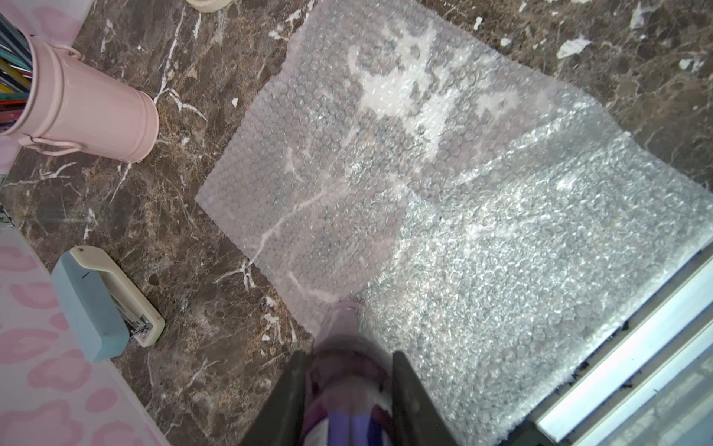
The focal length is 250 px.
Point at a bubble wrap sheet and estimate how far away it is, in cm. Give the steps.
Pixel: (424, 180)
Endpoints: (269, 81), (610, 332)
Span in pixels = √((610 − 269)² + (332 − 81)²) = 423 px
Real span ≈ 39.6 cm
Depth = focal length × real span / span in pixels = 250 × 39.6 / 423 = 23.4 cm
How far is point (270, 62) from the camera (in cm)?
28.7
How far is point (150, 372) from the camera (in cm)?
32.5
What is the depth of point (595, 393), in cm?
20.9
